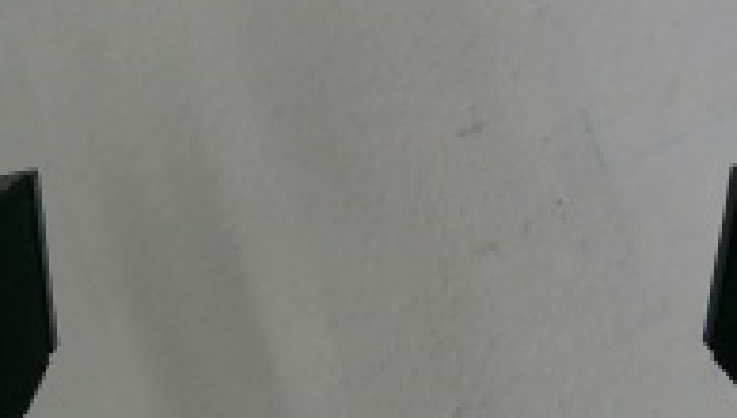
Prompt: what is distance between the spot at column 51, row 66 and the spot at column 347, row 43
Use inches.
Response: Estimated: 2.6 in.

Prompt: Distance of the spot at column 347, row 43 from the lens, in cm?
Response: It's roughly 18.5 cm from the lens.

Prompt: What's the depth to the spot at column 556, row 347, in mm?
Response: It's about 203 mm away.

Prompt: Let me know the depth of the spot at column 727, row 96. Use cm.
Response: The spot at column 727, row 96 sits about 21.3 cm away.

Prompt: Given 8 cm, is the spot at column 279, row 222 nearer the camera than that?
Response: No

